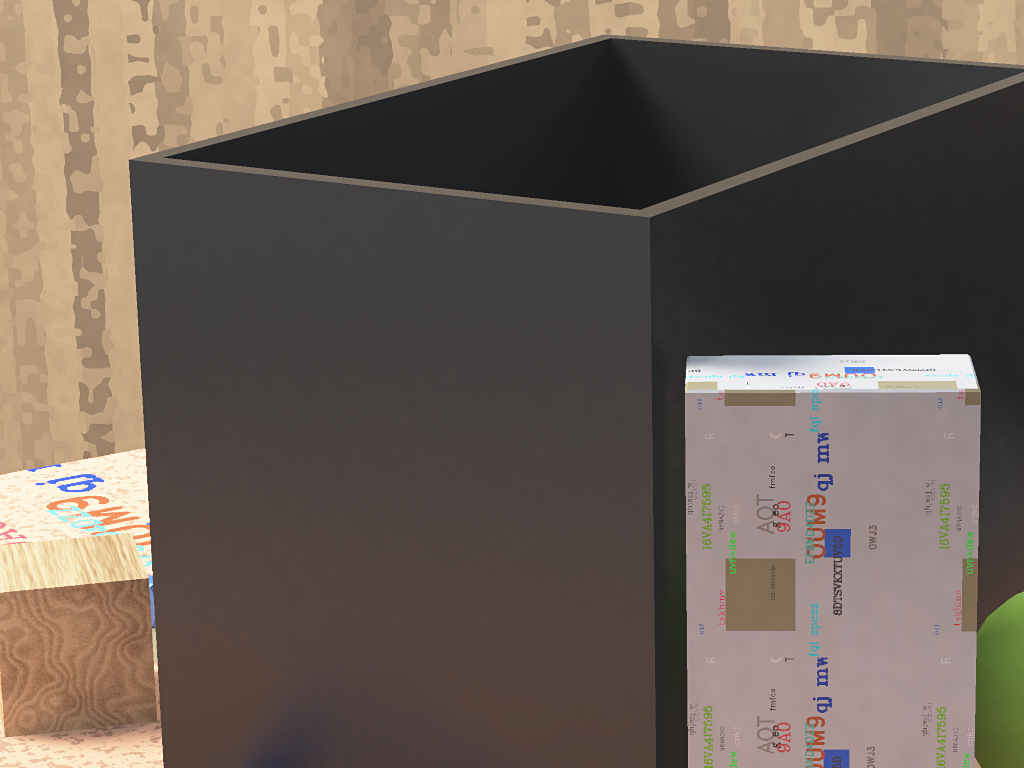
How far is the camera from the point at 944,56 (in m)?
3.450

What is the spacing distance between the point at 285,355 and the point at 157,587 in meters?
0.108

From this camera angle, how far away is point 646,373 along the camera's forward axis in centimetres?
90.4

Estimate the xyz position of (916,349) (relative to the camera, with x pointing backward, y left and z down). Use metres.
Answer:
(-1.057, -0.142, -0.012)

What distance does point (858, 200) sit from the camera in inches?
39.54

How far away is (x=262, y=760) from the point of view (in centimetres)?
102.7

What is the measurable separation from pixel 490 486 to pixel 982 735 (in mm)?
186

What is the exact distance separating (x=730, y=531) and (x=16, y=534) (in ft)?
1.736

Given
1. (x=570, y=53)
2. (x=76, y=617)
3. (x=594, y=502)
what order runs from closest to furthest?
(x=594, y=502) → (x=76, y=617) → (x=570, y=53)

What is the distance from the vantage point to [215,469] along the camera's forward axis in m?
1.008

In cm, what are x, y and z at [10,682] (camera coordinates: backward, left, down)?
(-109.2, 18.1, 10.8)

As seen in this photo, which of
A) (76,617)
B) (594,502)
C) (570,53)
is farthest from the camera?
(570,53)

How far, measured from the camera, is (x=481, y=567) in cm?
95.6

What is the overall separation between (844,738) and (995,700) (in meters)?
0.103

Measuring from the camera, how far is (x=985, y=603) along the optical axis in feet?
3.728

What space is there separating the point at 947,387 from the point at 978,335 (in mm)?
237

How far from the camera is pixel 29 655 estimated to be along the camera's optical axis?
109.1 centimetres

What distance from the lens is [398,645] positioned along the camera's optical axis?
982 millimetres

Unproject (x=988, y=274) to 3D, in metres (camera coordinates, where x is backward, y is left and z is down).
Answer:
(-1.101, -0.174, -0.040)

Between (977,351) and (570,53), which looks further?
(570,53)

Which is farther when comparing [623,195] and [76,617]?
[623,195]

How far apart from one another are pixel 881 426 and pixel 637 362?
79 mm

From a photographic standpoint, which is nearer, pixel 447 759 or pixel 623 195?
pixel 447 759
